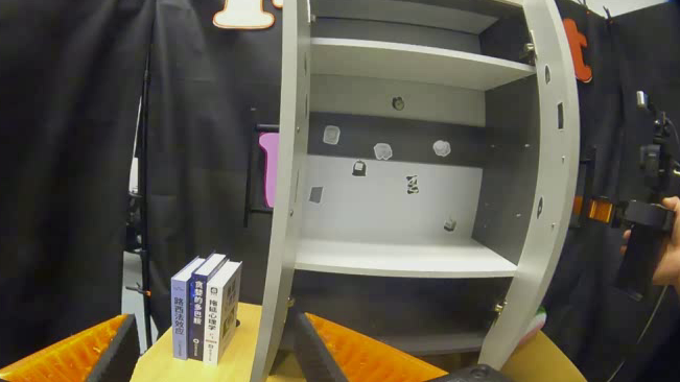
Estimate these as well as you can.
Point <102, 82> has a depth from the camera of 60.8 centimeters.
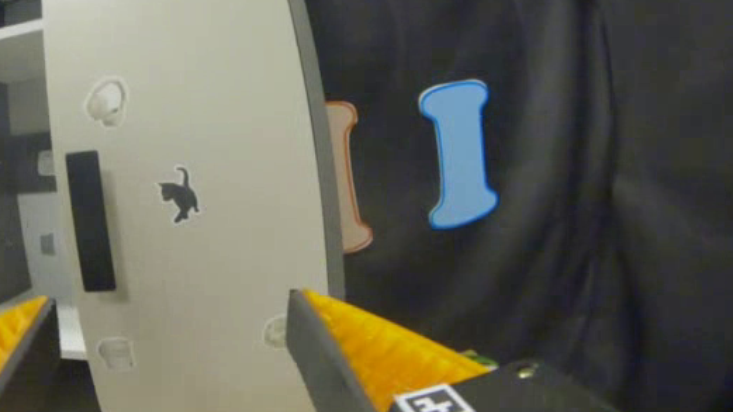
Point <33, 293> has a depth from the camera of 63.4 centimeters.
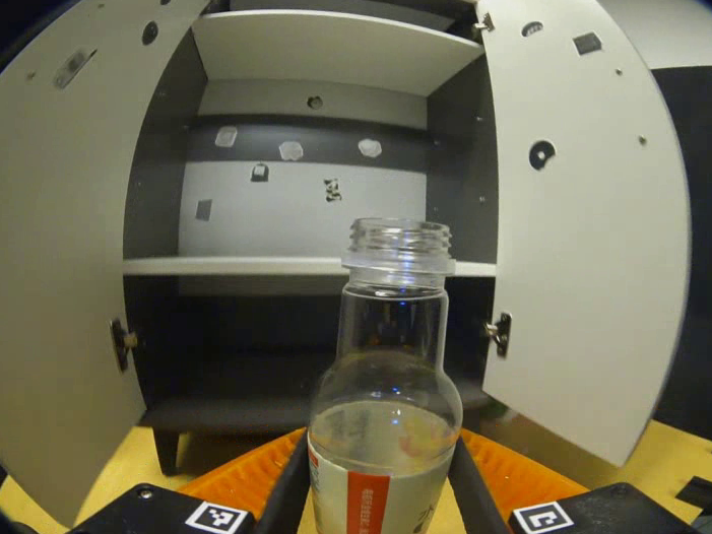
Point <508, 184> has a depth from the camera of 37.0 centimeters.
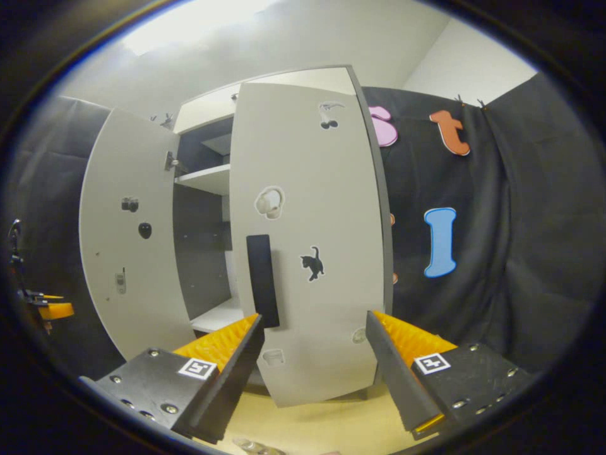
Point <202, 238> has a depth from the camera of 57.5 centimeters.
